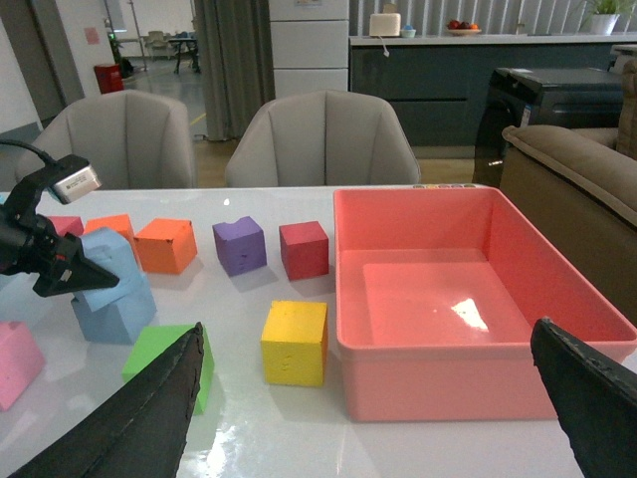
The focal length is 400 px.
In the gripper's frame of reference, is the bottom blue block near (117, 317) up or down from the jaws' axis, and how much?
In the end effector's frame, the vertical correction needed to align with the bottom blue block near (117, 317) is 221 mm down.
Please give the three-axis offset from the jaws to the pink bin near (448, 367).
97 mm right, 179 mm down and 153 mm forward to reach the pink bin.
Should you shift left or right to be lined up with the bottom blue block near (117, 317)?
Left.
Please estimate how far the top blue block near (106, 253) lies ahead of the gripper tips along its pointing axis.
Approximately 277 mm.
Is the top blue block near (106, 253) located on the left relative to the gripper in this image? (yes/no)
Yes
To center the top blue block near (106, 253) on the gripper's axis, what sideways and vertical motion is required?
To center the top blue block near (106, 253) on the tool axis, the gripper moves 233 mm left and 146 mm down.
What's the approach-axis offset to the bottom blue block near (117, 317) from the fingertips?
Around 263 mm to go.
